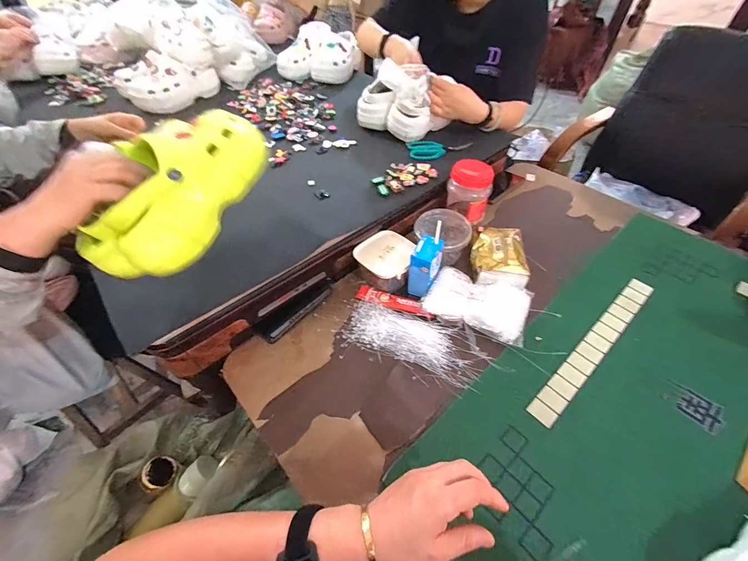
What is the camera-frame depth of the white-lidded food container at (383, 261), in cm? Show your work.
Edges: (392, 230), (375, 288)
True size parallel to the image plane ≈ 12.3 cm
Apparent size = √((392 - 375)² + (288 - 230)²) = 60 px
Focal length ≈ 340 px
Distance from the camera = focal length · true size / apparent size = 340 · 12.3 / 60 = 69.7 cm
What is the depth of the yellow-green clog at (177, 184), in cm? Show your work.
Edges: (224, 110), (106, 274)
True size parallel to the image plane ≈ 25.9 cm
Apparent size = √((224 - 106)² + (274 - 110)²) = 202 px
Distance from the camera = focal length · true size / apparent size = 340 · 25.9 / 202 = 43.6 cm
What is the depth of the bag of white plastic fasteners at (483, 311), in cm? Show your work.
Edges: (428, 291), (525, 322)
True size parallel to the image plane ≈ 19.1 cm
Apparent size = √((525 - 428)² + (322 - 291)²) = 102 px
Distance from the camera = focal length · true size / apparent size = 340 · 19.1 / 102 = 63.7 cm
